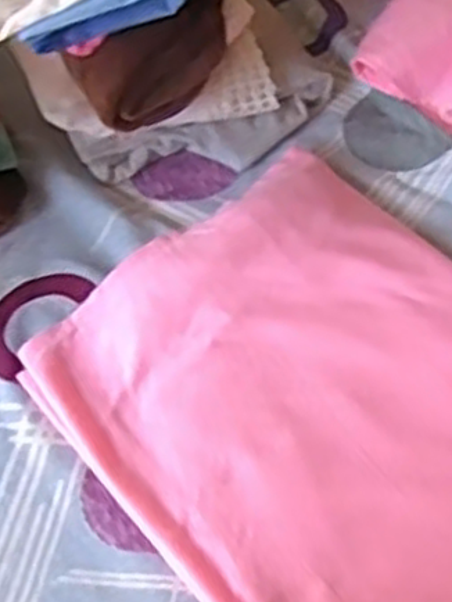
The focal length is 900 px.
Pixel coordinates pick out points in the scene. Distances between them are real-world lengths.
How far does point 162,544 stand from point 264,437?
0.094m

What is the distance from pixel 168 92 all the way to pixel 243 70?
0.078 meters

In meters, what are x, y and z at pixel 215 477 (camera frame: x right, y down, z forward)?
(-0.007, 0.115, 0.583)

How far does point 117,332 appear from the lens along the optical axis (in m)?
0.646

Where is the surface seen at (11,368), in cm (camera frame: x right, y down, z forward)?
(-14.9, 4.9, 65.8)

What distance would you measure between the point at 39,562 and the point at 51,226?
0.265 meters

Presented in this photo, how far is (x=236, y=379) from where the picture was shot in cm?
61.5

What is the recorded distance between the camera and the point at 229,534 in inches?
22.06

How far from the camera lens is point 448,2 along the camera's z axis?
0.716m

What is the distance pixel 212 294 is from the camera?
638 millimetres

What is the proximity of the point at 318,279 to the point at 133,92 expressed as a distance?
7.15 inches

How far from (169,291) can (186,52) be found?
168 mm

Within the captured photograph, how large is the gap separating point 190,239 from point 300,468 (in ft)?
0.596

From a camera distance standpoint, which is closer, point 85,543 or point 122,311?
point 85,543

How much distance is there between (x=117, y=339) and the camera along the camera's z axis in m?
0.645

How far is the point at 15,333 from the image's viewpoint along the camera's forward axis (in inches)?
26.57

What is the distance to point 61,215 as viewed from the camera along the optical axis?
0.730 meters

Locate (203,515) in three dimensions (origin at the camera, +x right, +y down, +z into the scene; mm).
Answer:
(-15, 136, 571)

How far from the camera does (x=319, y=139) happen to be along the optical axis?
0.733 meters
